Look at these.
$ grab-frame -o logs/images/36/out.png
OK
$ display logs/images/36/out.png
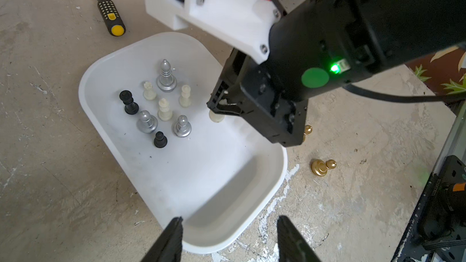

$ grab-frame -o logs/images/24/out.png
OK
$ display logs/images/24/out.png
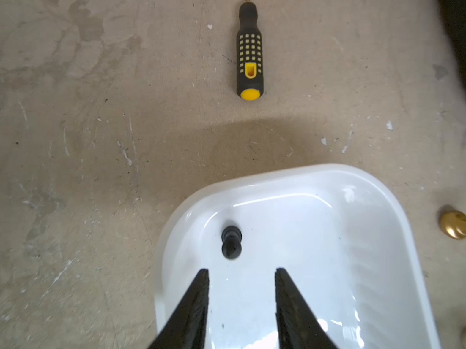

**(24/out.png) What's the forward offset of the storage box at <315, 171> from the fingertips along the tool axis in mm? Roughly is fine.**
52

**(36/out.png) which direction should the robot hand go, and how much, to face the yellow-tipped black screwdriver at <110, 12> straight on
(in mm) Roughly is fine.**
left by 193, up by 90

